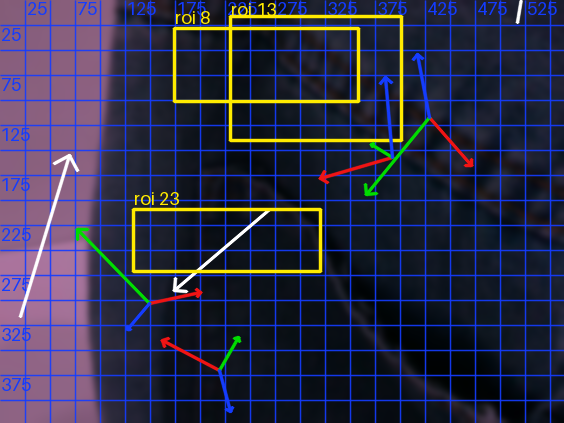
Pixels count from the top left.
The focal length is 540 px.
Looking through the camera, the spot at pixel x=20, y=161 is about 34 cm away.
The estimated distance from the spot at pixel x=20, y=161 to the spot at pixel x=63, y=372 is 14 cm.
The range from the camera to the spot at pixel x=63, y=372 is 29 cm.
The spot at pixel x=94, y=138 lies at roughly 37 cm from the camera.
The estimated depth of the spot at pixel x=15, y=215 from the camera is 36 cm.
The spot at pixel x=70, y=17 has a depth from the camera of 31 cm.
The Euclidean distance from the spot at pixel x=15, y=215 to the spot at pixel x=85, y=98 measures 9 cm.
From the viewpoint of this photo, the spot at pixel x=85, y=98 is 35 cm away.
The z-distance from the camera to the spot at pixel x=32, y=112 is 33 cm.
